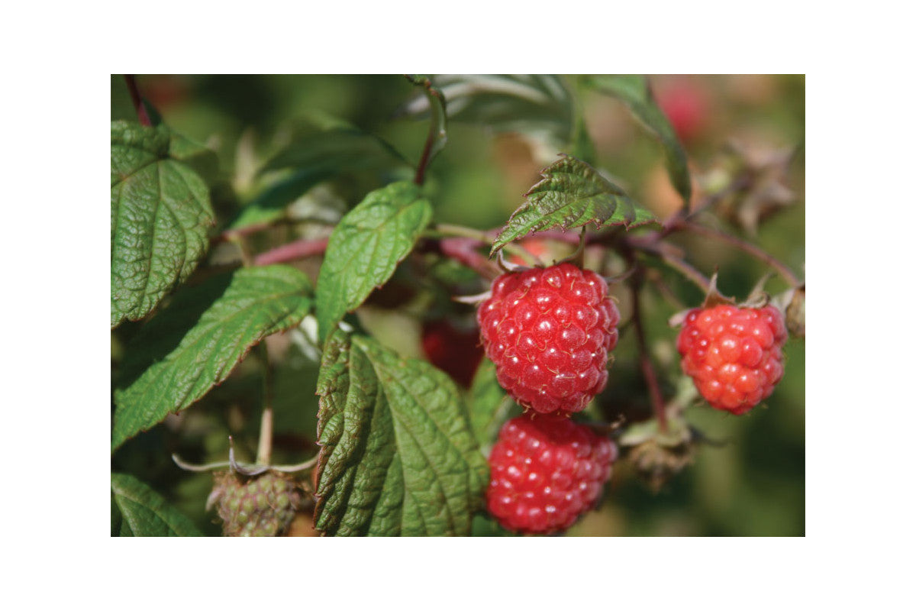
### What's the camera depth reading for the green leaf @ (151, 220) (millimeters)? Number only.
163

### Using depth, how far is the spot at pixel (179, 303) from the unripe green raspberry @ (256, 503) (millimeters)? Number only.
33

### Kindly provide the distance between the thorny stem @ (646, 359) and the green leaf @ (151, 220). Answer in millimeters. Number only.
85

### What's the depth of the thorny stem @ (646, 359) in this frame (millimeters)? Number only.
185

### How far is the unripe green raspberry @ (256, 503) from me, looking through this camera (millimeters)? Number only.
163

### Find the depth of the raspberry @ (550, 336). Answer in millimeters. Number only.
152

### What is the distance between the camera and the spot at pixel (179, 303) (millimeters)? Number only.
167

